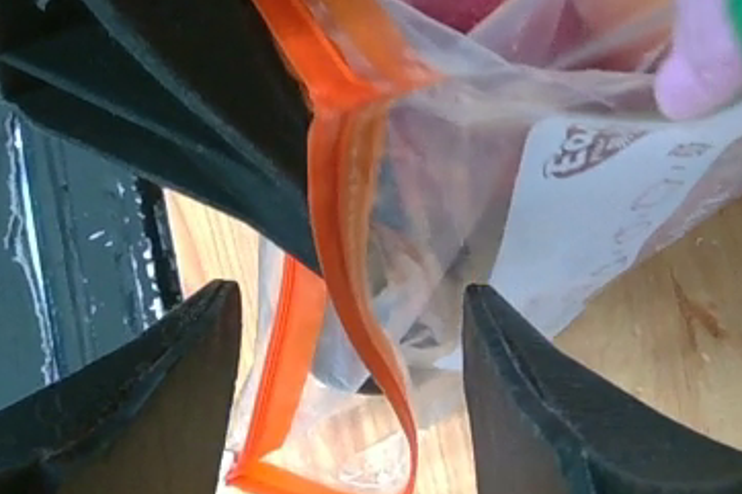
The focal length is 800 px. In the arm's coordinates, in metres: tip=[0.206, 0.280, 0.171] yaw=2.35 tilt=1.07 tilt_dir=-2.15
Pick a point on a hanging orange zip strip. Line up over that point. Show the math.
Hanging orange zip strip: at (341, 195)
Spot straight below the gripper: (519, 318)
Offset right in the image ≈ 0.014 m, after correcting for the viewing angle (in raw pixels, the point is left of the landing spot)
Offset up in the image ≈ 0.014 m
Image right, in the arm's axes = (cos(yaw), sin(yaw)) = (cos(2.35), sin(2.35)) = (-0.703, 0.711)
Image up, in the arm's axes = (-sin(yaw), cos(yaw)) = (-0.711, -0.703)
Move = offset right × image right + offset up × image up = 0.014 × (-0.703, 0.711) + 0.014 × (-0.711, -0.703) = (-0.020, 0.000) m
New position = tip + move = (0.206, 0.280) + (-0.020, 0.000) = (0.186, 0.280) m
Length of the move = √((-0.020)² + 0.000²) = 0.02000 m
Lined up before the move (within 0.02 m)? 0.02000 ≥ 0.02, so no
